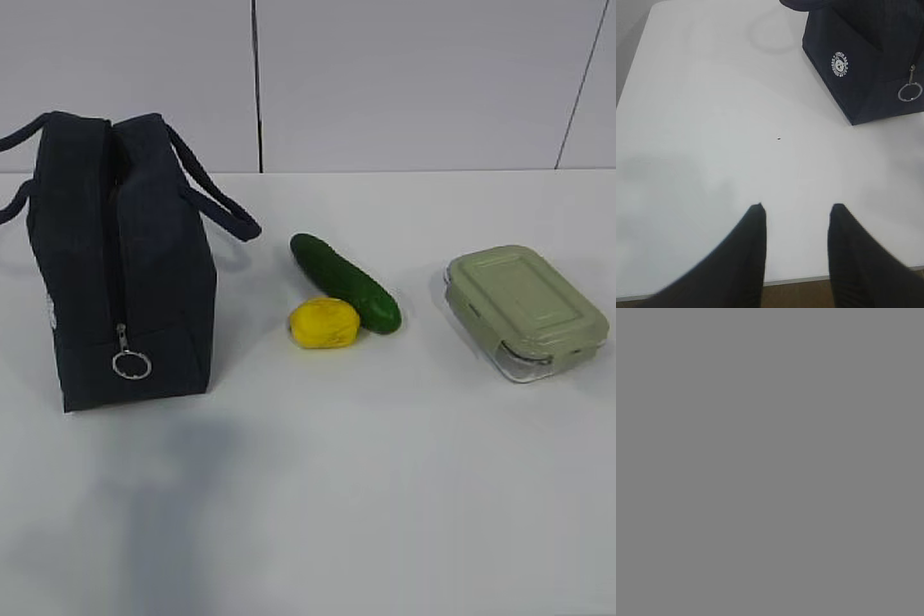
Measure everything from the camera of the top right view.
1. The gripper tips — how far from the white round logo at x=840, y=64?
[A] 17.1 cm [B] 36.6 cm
B
